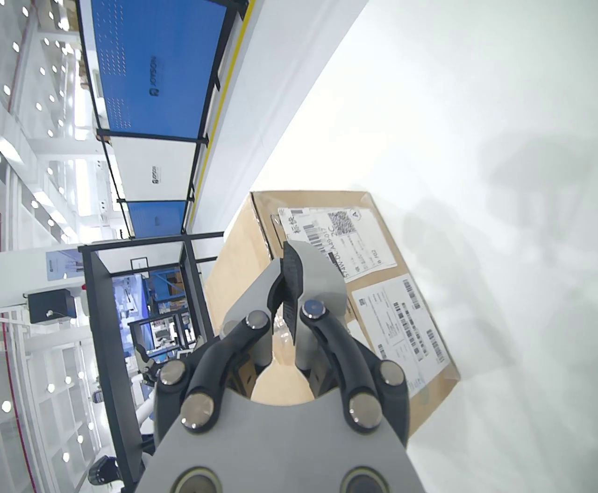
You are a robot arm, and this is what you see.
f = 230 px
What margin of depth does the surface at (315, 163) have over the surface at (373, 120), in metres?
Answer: 0.101 metres
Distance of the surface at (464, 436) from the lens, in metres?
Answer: 0.233 metres
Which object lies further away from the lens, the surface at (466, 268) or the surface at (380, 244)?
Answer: the surface at (380, 244)
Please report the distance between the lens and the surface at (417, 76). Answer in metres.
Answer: 0.216 metres
